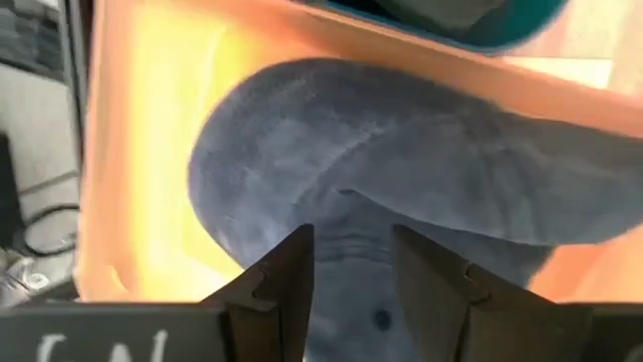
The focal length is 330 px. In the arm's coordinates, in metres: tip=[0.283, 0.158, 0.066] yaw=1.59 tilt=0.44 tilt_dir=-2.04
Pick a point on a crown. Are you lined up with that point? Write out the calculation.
Crown: pixel (347, 215)
Where the gripper would land: (360, 234)
Gap right in the image: about -0.005 m
Gap up in the image: about 0.007 m
Image right, in the arm's axes = (cos(yaw), sin(yaw)) = (cos(1.59), sin(1.59)) = (-0.019, 1.000)
Image up, in the arm's axes = (-sin(yaw), cos(yaw)) = (-1.000, -0.019)
Move = gap right * image right + gap up * image up = -0.005 * (-0.019, 1.000) + 0.007 * (-1.000, -0.019) = (-0.007, -0.005) m
New position = tip + move = (0.283, 0.158) + (-0.007, -0.005) = (0.276, 0.153) m
Distance to move = sqrt((-0.007)^2 + (-0.005)^2) = 0.009 m
Lined up (within 0.02 m)? 0.009 < 0.02, so yes
